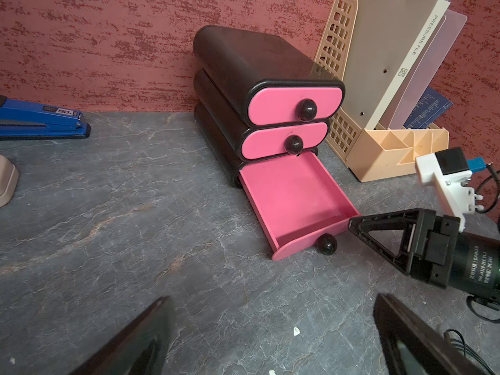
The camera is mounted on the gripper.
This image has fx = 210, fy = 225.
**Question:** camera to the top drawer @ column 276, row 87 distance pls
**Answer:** 274 mm.

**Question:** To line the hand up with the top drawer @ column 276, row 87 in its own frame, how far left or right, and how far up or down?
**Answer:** Right by 2 mm; up by 70 mm.

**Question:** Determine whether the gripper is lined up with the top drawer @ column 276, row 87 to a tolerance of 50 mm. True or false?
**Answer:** False.

